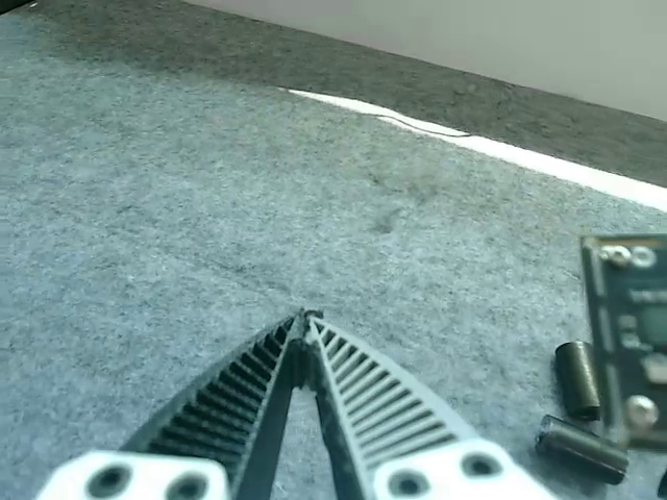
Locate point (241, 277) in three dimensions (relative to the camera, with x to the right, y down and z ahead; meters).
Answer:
(-0.053, 0.016, 0.267)

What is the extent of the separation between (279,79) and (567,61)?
9.81 inches

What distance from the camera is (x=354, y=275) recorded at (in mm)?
273

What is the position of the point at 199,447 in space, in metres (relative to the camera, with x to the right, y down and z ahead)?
(-0.024, 0.035, 0.083)

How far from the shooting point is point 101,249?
0.274 m

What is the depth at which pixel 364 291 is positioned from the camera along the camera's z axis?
0.874 feet

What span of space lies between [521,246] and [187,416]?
0.840 feet

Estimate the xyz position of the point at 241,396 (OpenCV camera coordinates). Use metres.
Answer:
(-0.019, 0.031, 0.099)

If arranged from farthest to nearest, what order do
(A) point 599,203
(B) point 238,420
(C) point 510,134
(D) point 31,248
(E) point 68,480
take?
(C) point 510,134 → (A) point 599,203 → (D) point 31,248 → (B) point 238,420 → (E) point 68,480

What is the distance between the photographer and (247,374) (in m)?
0.106

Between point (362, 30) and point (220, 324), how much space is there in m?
0.334

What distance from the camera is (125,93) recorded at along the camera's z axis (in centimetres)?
37.9

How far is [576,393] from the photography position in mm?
222

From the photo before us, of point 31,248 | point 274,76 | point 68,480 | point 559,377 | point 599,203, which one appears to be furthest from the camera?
point 274,76

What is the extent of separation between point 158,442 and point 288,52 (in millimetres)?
418

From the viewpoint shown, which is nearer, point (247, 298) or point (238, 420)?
point (238, 420)

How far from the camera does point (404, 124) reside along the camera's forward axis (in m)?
0.376

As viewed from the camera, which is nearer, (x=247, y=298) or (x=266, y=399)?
(x=266, y=399)

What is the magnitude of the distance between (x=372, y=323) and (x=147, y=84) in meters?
0.283

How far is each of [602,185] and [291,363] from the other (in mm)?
313

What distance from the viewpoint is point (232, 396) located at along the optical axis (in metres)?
0.098

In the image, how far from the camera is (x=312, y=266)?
275mm
